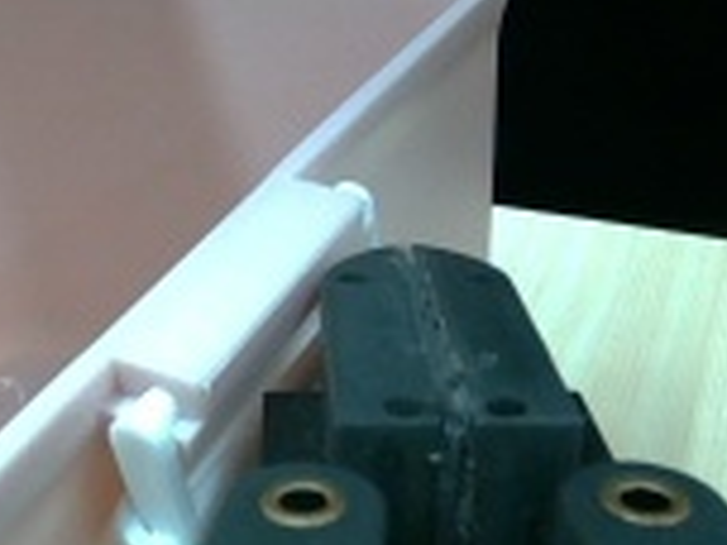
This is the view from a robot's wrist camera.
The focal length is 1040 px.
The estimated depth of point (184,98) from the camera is 22.8 centimetres.
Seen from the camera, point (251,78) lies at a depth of 21.7 centimetres.
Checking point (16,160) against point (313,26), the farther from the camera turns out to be point (16,160).
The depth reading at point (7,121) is 25.3 centimetres.
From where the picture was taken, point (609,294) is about 30.9 centimetres away.
